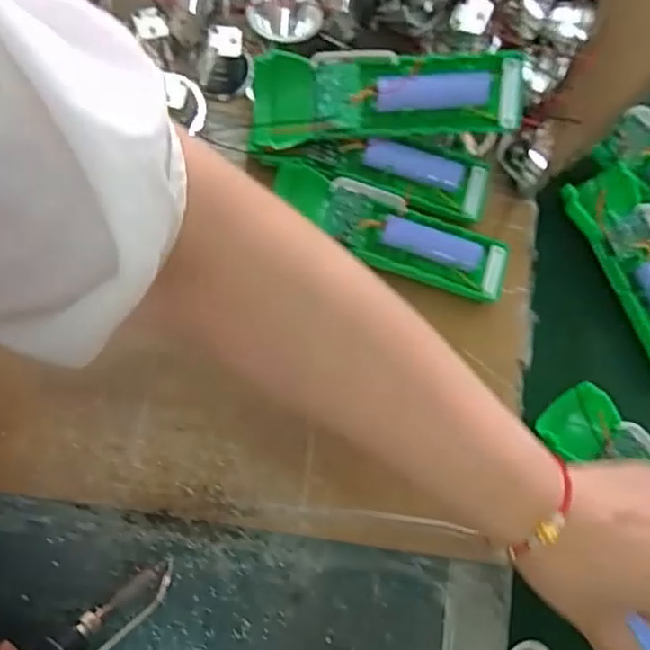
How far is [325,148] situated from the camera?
0.415m

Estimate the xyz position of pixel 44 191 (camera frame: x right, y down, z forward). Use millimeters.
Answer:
(-84, -37, 178)

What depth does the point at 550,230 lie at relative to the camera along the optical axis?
0.518m

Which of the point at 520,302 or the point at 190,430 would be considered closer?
the point at 190,430

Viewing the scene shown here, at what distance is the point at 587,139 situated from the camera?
1.433 feet

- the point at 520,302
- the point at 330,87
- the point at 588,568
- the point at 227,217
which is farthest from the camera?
the point at 520,302

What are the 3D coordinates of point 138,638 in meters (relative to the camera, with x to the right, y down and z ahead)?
(-0.112, 0.186, 0.308)

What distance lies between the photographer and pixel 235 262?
0.238 meters

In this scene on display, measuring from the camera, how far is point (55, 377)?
0.342 m

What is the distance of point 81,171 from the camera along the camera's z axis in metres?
0.178

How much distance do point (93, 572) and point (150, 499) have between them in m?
0.056

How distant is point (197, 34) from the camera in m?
0.413

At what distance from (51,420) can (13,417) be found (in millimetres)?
22

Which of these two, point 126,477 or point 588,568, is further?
point 126,477

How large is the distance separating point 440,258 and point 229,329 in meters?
0.200

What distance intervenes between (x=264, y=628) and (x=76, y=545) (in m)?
0.127

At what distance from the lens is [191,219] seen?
0.230 m

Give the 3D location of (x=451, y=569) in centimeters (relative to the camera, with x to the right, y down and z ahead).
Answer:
(7.9, 15.7, 36.6)

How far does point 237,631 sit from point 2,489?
16.7 cm

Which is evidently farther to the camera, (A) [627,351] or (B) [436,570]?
(A) [627,351]

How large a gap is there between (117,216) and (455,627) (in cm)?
31.7

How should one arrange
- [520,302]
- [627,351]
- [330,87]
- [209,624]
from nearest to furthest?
[209,624]
[330,87]
[520,302]
[627,351]

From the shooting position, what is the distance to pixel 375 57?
402 mm
